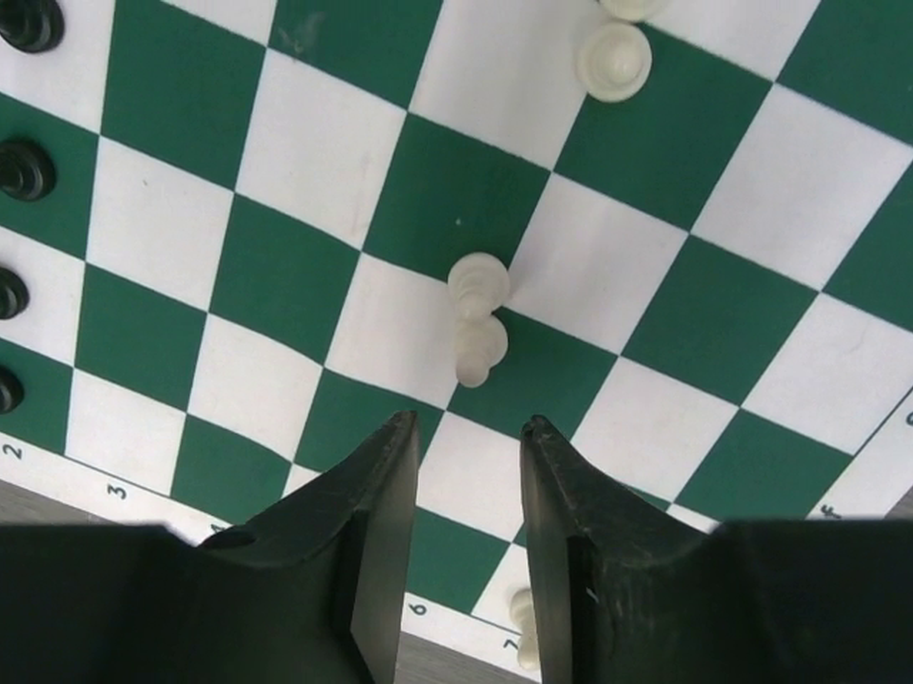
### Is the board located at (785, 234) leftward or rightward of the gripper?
right

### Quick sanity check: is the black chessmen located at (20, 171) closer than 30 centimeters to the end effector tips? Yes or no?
Yes

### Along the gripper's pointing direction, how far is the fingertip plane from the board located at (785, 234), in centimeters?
3.5

